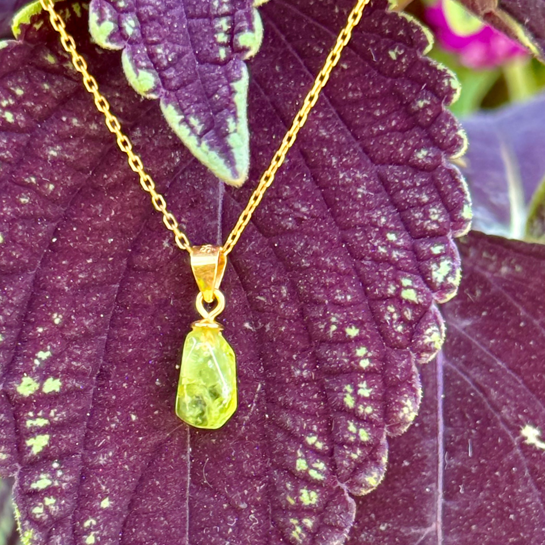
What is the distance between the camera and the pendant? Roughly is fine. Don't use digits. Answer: six inches
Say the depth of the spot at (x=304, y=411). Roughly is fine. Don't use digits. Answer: six inches
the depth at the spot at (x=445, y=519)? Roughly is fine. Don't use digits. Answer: seven inches
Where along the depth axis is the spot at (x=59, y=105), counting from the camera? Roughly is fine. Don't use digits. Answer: six inches
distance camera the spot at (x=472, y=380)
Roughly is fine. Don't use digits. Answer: seven inches
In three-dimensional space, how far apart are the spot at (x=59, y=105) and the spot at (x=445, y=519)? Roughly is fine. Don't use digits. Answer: three inches
